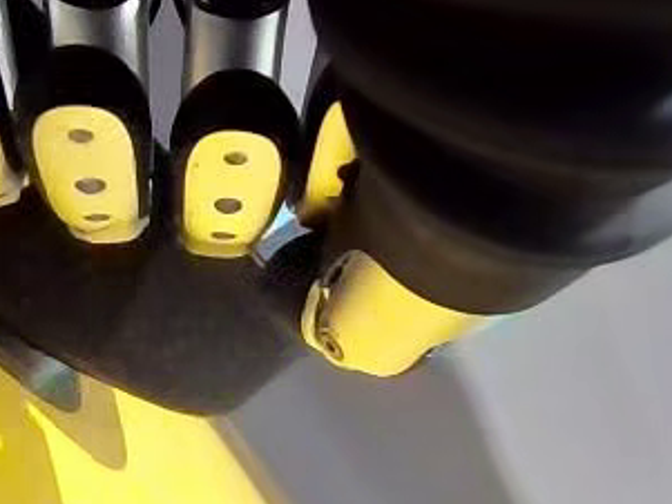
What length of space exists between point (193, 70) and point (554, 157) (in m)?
0.063

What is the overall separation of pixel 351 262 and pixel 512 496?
0.781 meters

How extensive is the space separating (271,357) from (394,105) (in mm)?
92

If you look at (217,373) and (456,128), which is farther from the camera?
(217,373)

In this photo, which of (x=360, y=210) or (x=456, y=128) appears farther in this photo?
(x=360, y=210)

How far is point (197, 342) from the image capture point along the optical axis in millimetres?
141

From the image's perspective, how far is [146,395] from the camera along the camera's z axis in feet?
0.487

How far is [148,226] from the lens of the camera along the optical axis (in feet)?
0.412

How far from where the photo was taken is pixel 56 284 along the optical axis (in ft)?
0.413

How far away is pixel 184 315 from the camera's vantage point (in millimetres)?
136

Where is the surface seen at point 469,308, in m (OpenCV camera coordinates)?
(0.018, 0.008, 0.096)

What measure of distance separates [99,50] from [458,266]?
0.188ft

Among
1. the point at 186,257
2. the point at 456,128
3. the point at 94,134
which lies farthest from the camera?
the point at 186,257

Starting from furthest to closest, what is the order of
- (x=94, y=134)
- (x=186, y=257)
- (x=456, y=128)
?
(x=186, y=257) > (x=94, y=134) > (x=456, y=128)

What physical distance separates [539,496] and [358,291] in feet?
2.609

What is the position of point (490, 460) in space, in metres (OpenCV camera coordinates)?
(0.173, 0.241, 0.787)

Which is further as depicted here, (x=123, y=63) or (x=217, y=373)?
(x=217, y=373)

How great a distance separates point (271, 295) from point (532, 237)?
0.070 metres

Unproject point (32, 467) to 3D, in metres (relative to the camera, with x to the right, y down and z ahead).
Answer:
(-0.056, 0.040, 0.116)

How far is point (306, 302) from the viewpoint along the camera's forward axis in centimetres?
12.9

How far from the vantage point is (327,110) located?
0.091 m

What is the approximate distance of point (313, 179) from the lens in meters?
0.102

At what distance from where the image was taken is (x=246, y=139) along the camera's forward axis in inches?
3.59
